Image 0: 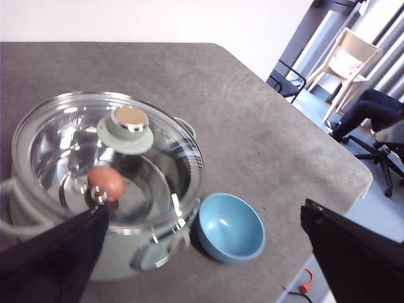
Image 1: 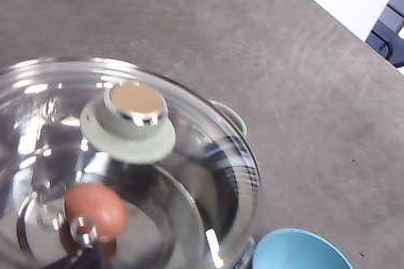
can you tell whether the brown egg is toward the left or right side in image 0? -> Left
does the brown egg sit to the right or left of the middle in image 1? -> Left
